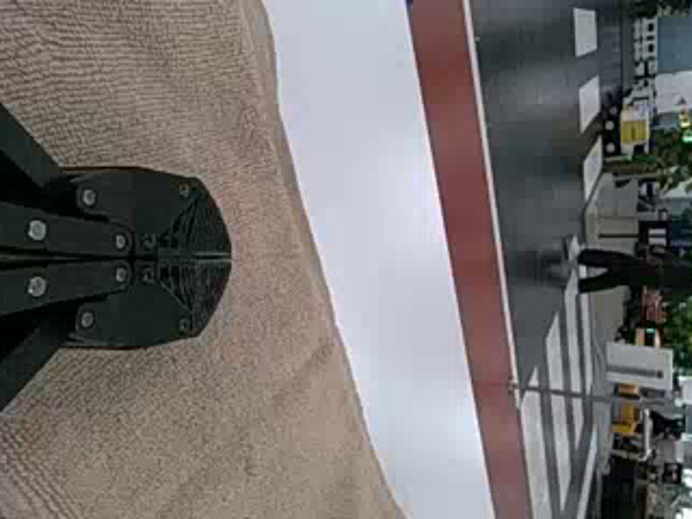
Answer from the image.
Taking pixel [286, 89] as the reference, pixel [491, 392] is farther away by 281.1 cm.
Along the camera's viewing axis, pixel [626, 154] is 743.9 cm out.
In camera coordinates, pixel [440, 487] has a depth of 44.7 cm.
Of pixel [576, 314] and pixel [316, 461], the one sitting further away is pixel [576, 314].
